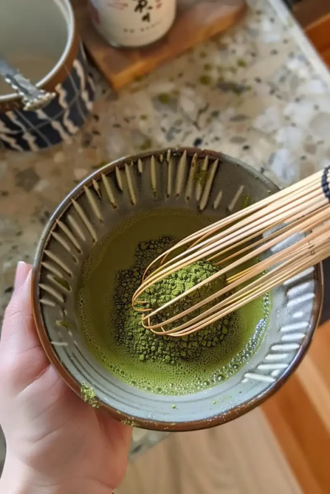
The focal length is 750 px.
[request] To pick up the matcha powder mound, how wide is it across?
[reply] 5.4cm
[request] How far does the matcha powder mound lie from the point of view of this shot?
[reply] 35.4cm
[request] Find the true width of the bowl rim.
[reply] 12.2cm
